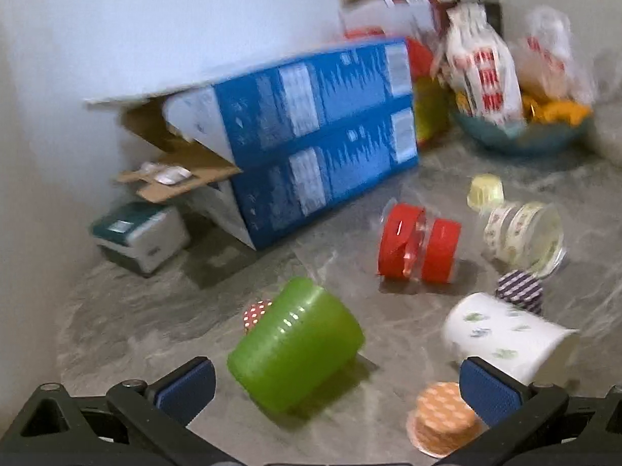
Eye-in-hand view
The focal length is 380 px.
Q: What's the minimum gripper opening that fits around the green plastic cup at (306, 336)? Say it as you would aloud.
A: Six centimetres.
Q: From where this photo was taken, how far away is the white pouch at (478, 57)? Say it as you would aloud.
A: Forty-six centimetres.
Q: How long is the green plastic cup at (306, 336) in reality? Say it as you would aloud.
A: Nine centimetres.
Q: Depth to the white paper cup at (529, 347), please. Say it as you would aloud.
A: Nineteen centimetres.
